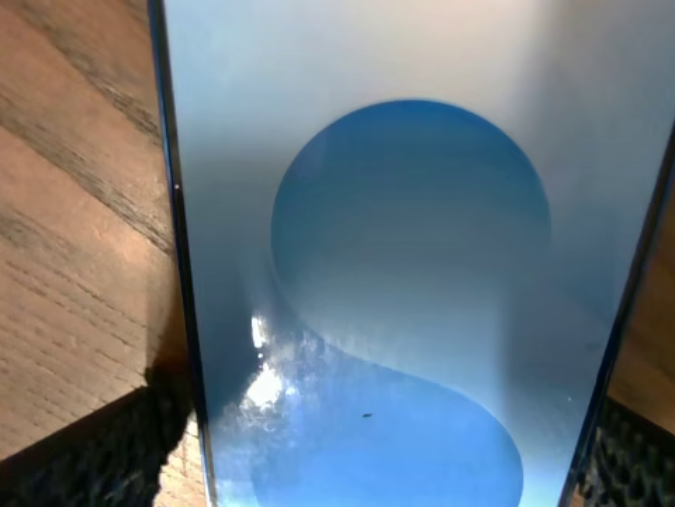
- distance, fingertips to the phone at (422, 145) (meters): 0.06
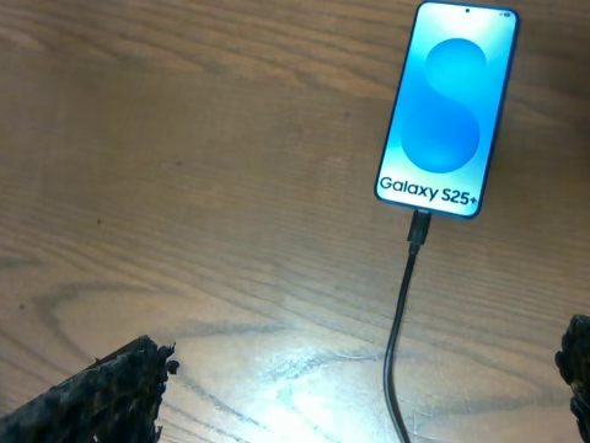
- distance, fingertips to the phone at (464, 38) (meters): 0.27
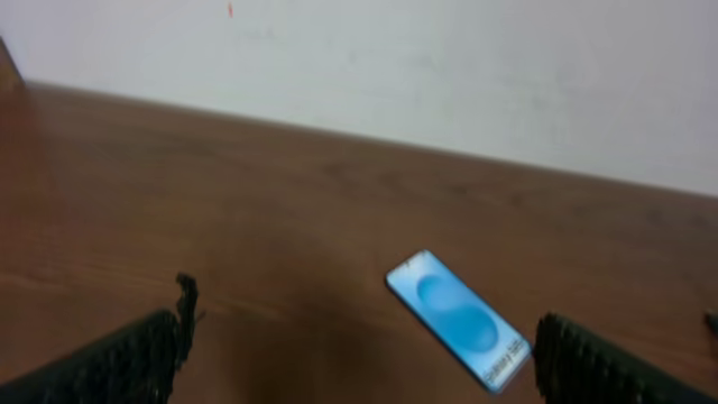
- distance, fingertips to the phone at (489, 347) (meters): 0.32
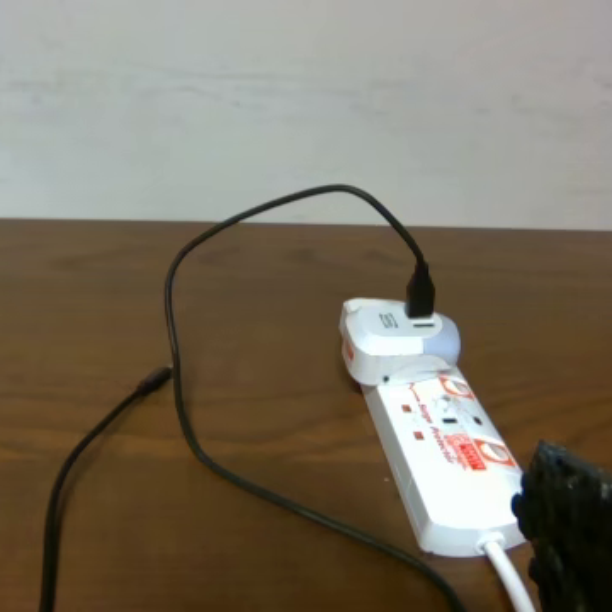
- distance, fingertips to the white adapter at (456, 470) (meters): 0.23
